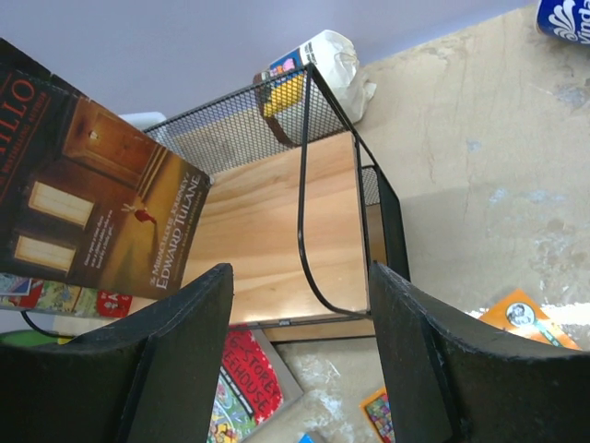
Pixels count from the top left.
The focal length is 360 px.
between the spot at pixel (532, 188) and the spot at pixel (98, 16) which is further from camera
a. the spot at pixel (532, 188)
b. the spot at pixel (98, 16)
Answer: b
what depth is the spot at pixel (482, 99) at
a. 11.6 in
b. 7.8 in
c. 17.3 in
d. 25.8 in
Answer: c
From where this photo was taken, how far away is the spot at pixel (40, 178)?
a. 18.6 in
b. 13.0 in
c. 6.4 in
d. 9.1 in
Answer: d
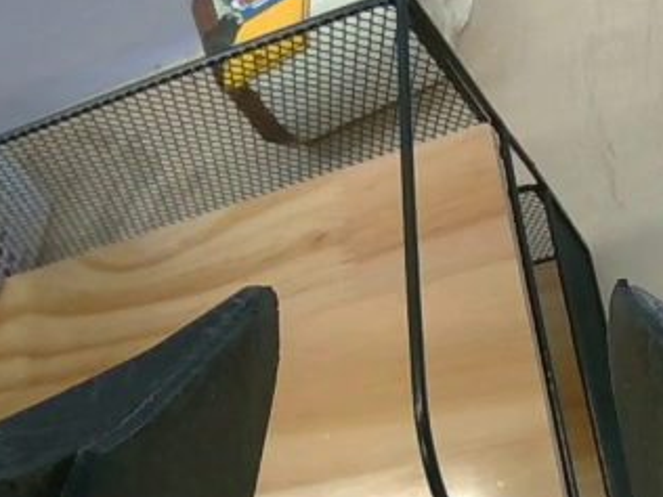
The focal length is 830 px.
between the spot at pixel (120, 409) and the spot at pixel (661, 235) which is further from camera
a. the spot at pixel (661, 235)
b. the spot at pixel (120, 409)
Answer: a
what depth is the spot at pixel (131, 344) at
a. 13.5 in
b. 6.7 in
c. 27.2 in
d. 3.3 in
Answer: a
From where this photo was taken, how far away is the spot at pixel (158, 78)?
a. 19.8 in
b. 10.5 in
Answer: b
